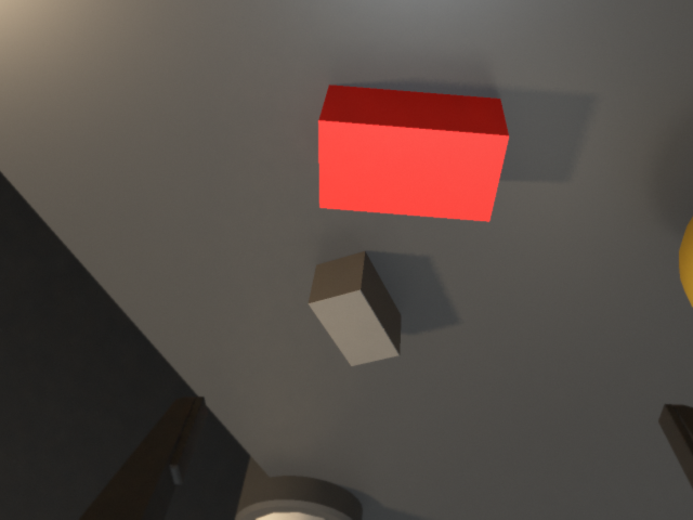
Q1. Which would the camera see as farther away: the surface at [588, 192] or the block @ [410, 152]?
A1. The surface at [588, 192] is deeper.

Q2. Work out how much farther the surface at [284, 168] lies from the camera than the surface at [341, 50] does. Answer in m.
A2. By about 0.034 m.

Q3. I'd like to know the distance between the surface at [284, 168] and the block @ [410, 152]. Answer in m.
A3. 0.063 m or so.

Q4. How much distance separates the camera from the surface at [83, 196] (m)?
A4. It's roughly 0.253 m from the lens.

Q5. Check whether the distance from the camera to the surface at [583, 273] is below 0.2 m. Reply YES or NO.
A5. NO.

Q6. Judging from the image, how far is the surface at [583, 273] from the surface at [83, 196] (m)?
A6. Roughly 0.221 m.

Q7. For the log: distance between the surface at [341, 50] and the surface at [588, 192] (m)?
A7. It comes to 0.112 m.

